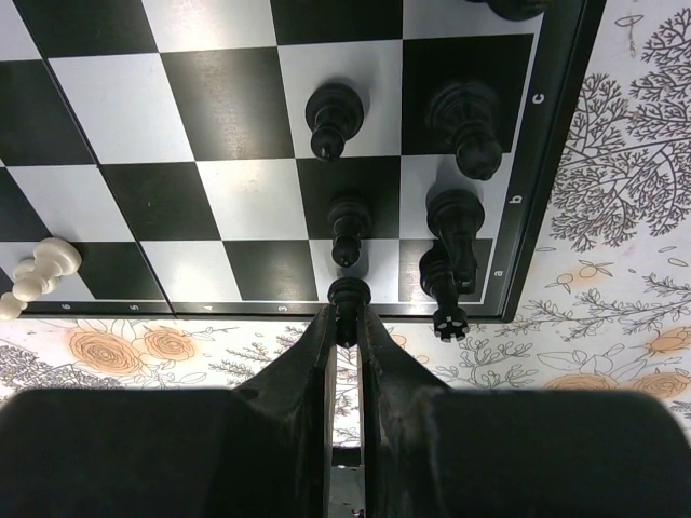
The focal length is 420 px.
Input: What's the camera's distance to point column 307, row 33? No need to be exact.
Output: 4 in, roughly.
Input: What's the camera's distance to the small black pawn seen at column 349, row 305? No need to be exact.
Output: 6 in, roughly.
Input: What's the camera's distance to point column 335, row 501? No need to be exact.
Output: 14 in, roughly.
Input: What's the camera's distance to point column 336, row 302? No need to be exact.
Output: 6 in, roughly.
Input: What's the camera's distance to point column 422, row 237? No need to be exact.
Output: 6 in, roughly.
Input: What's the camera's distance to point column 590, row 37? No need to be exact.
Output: 4 in, roughly.
